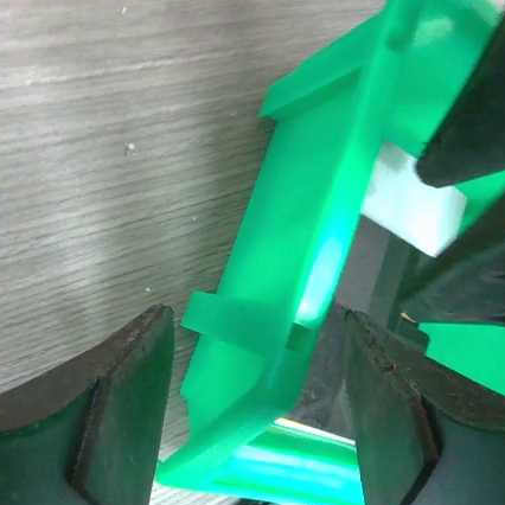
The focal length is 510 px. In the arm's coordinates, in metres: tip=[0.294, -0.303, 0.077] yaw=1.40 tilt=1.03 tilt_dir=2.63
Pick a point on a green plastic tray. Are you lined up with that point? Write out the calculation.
Green plastic tray: pixel (368, 95)
Spot straight below the gripper: (256, 320)
Offset right in the image: about 0.020 m
Offset up in the image: about 0.061 m
Image right, in the arm's axes = (cos(yaw), sin(yaw)) = (cos(1.40), sin(1.40)) = (0.170, 0.985)
Image up, in the arm's axes = (-sin(yaw), cos(yaw)) = (-0.985, 0.170)
Move = offset right * image right + offset up * image up = 0.020 * (0.170, 0.985) + 0.061 * (-0.985, 0.170) = (-0.057, 0.030) m
New position = tip + move = (0.294, -0.303) + (-0.057, 0.030) = (0.237, -0.273) m
Length of the move = sqrt((-0.057)^2 + 0.030^2) = 0.064 m
Lined up (within 0.02 m)? 0.064 >= 0.02, so no
